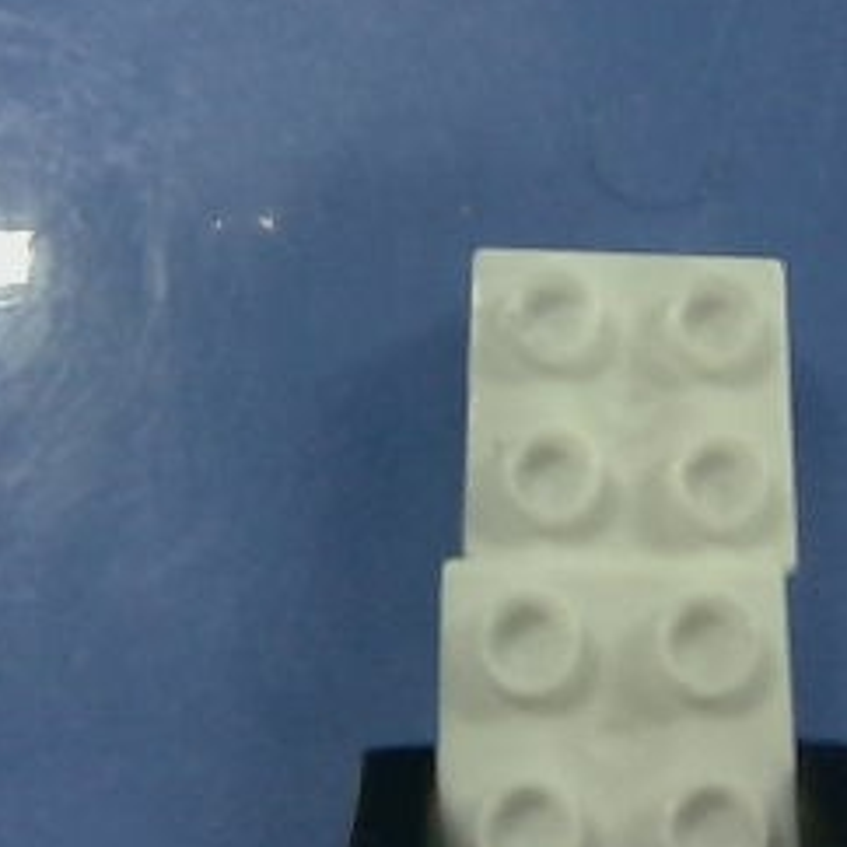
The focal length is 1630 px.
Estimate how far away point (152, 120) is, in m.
0.19
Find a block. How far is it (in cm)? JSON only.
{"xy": [628, 376], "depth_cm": 16.1}
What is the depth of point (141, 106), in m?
0.19
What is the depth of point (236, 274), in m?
0.18
